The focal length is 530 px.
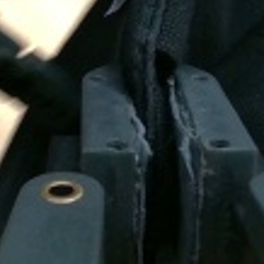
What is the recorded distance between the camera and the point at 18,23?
0.438 m

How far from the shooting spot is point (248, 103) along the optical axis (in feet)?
0.486

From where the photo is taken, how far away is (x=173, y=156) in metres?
0.097

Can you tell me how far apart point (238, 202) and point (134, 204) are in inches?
0.63

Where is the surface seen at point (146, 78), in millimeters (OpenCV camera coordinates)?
(3, -11, 108)

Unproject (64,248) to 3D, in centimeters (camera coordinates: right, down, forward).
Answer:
(-0.8, 1.3, 6.3)

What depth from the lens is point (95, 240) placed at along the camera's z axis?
6.4 cm

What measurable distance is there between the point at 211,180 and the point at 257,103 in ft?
0.230

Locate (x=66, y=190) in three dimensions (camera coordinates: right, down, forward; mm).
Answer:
(-9, 8, 75)

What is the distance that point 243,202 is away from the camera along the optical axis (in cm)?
8.4

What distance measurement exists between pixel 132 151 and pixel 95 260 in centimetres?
2.4

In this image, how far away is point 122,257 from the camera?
0.084m

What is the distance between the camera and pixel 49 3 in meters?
0.479

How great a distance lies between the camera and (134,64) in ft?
0.368

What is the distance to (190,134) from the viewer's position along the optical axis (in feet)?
0.296
